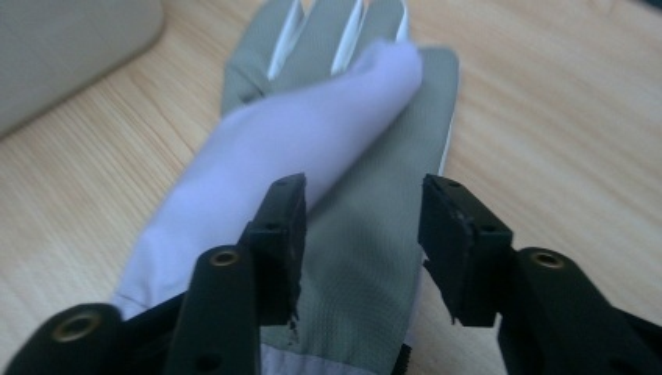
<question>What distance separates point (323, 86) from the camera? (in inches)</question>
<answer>5.0</answer>
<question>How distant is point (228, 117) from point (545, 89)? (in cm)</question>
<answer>16.6</answer>
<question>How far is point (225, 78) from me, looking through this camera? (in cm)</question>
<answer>15.6</answer>
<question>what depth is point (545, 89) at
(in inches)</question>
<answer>7.2</answer>
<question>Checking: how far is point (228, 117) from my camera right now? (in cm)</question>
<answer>13.7</answer>
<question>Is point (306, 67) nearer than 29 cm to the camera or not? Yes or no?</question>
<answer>Yes.</answer>
